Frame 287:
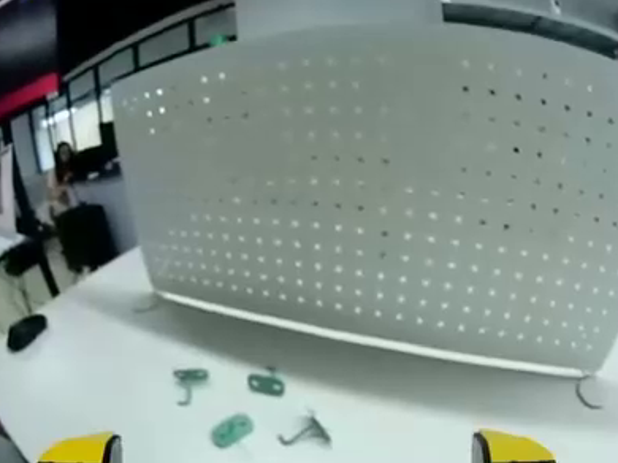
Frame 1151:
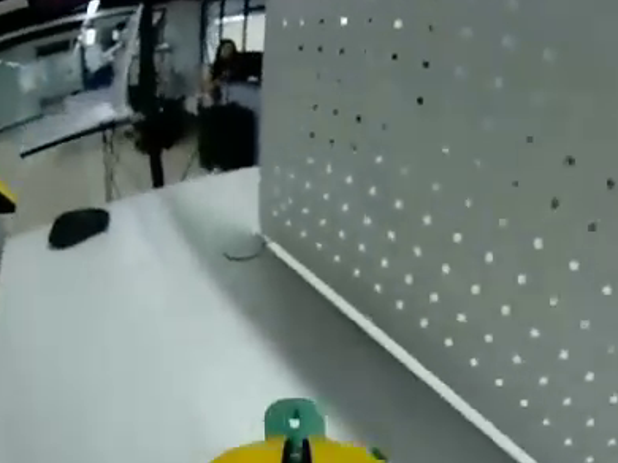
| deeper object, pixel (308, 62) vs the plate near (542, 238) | pixel (308, 62) |
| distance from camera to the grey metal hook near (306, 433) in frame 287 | 29 cm |
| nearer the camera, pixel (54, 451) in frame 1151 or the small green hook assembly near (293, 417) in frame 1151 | the small green hook assembly near (293, 417) in frame 1151 |
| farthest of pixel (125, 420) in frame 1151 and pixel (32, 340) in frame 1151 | pixel (32, 340) in frame 1151 |
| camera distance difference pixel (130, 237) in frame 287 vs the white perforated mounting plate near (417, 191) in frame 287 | 216 cm |
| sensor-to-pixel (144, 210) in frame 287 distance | 48 cm |
